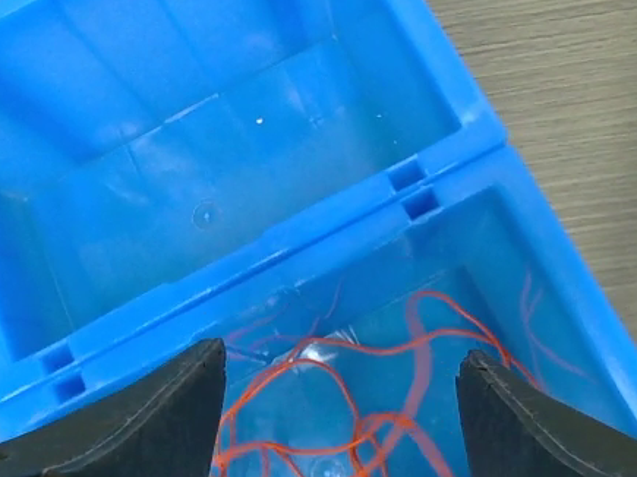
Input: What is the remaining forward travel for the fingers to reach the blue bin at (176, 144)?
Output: 7.4 in.
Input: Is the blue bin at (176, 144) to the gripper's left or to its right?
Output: Left.
